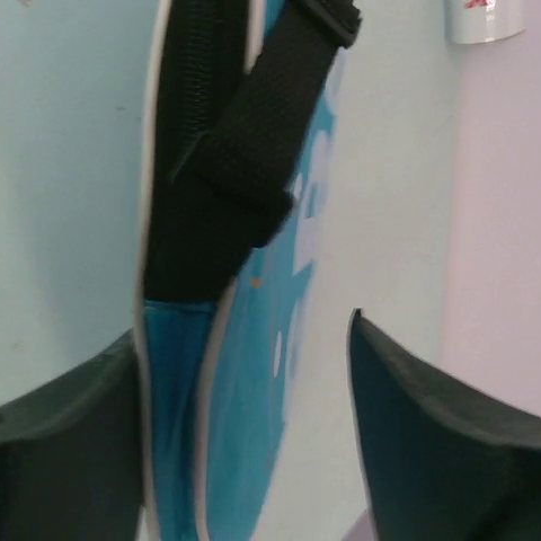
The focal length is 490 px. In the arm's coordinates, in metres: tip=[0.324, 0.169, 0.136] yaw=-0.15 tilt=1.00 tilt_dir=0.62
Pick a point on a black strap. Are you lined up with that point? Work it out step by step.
Black strap: pixel (242, 149)
Spot straight below the gripper: (62, 261)
Error right in the picture ≈ -0.019 m, after correcting for the viewing angle (in raw pixels, the point is right of the landing spot)
Error up in the picture ≈ 0.054 m
Picture right, in the arm's axes = (cos(yaw), sin(yaw)) = (cos(-0.15), sin(-0.15)) = (0.989, -0.149)
Picture up, in the arm's axes = (-sin(yaw), cos(yaw)) = (0.149, 0.989)
Move = error right × picture right + error up × picture up = -0.019 × (0.989, -0.149) + 0.054 × (0.149, 0.989) = (-0.011, 0.056) m
Goal = tip + move = (0.324, 0.169) + (-0.011, 0.056) = (0.313, 0.225) m
Length of the move = √((-0.011)² + 0.056²) = 0.057 m
Lined up (within 0.02 m)? 0.057 ≥ 0.02, so no
